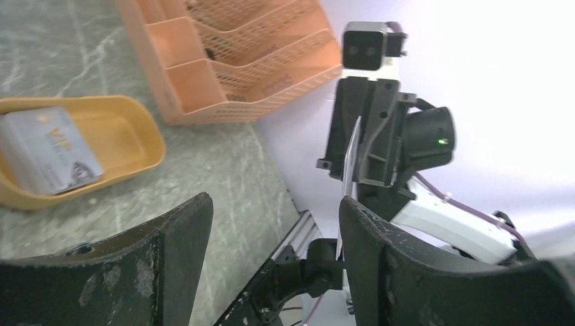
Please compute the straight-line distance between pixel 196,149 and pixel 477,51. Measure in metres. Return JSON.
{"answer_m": 0.616}
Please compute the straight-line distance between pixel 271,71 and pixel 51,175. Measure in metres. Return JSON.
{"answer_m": 0.510}
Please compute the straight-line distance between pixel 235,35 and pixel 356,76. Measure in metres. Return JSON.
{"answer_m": 0.423}
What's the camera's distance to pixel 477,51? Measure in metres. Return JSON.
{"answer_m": 0.620}
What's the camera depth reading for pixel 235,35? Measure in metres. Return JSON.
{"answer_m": 0.632}
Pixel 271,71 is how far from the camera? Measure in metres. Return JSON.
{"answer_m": 0.695}
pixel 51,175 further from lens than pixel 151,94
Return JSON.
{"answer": false}
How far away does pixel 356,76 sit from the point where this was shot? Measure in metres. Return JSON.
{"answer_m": 0.300}
